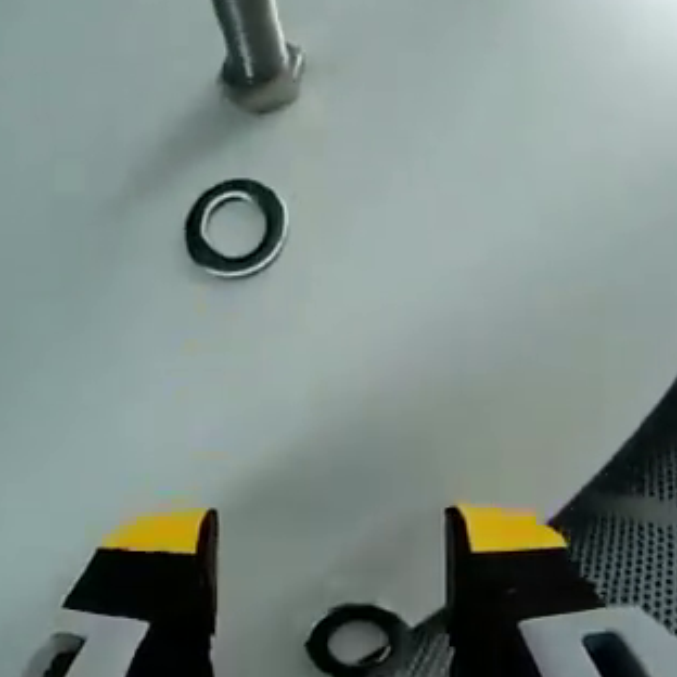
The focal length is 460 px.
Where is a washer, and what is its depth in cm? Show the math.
Location: (252, 192)
Opposite edges: (185, 227), (287, 227)
Apparent span = 287 - 185 = 102 px
True span ≈ 3.6 cm
Depth = focal length × true span / apparent span = 460 × 3.6 / 102 = 16.2 cm
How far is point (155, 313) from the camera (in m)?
0.153
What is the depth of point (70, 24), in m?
0.178
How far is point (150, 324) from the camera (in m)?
0.153
